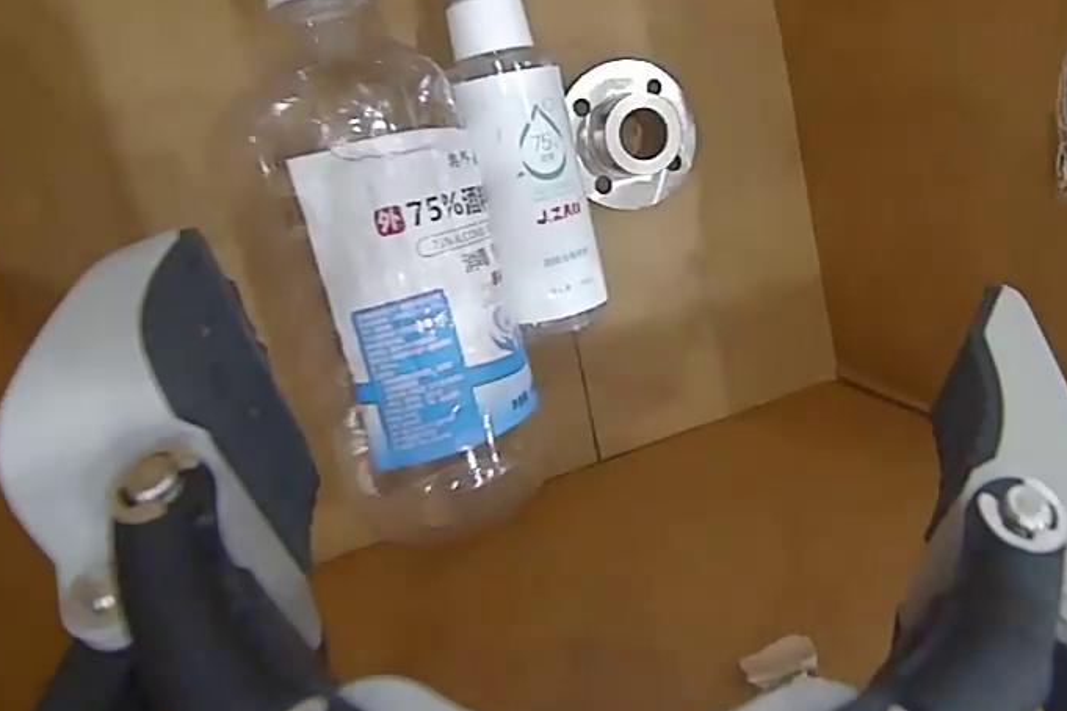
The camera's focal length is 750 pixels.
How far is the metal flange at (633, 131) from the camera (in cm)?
27.3
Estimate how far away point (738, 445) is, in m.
0.29
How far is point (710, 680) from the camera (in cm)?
18.7
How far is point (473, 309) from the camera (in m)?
0.22
